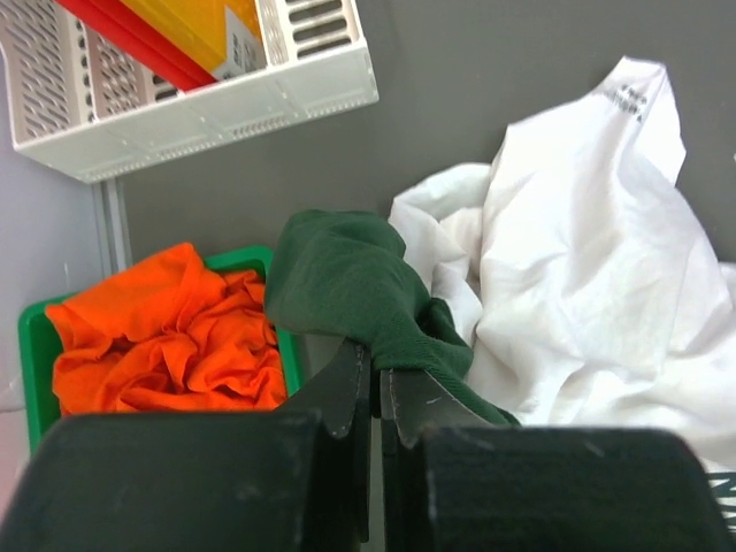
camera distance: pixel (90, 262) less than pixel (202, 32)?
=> No
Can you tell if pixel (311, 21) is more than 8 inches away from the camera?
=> Yes
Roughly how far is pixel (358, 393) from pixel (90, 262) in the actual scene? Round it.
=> 20 inches
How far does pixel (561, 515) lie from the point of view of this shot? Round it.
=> 1 inch
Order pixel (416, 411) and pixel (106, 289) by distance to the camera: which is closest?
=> Pixel (416, 411)
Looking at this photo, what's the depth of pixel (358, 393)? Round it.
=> 3 inches
